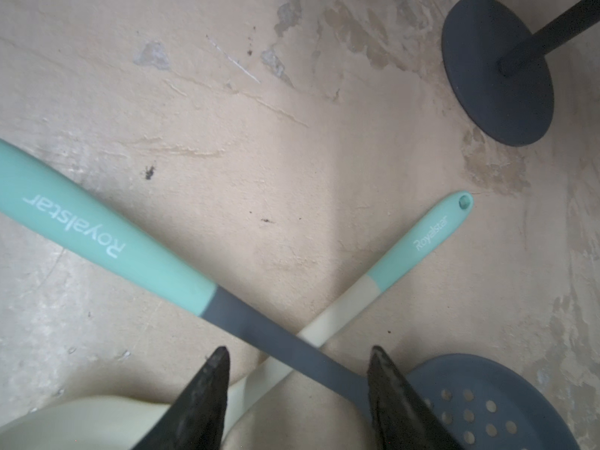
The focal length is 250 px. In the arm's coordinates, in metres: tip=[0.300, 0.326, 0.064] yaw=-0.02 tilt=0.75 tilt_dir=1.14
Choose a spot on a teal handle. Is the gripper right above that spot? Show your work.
Teal handle: pixel (33, 194)
Spot straight below the gripper: (277, 346)
Offset right in the picture ≈ -0.098 m
Offset up in the picture ≈ 0.058 m
Picture right, in the arm's axes = (cos(yaw), sin(yaw)) = (cos(-0.02), sin(-0.02)) = (1.000, -0.020)
Picture up, in the arm's axes = (-sin(yaw), cos(yaw)) = (0.020, 1.000)
Move = offset right × picture right + offset up × picture up = -0.098 × (1.000, -0.020) + 0.058 × (0.020, 1.000) = (-0.097, 0.060) m
Target = tip + move = (0.300, 0.326) + (-0.097, 0.060) = (0.203, 0.386) m
Length of the move = √((-0.097)² + 0.060²) = 0.114 m
Lined up (within 0.02 m)? 0.114 ≥ 0.02, so no
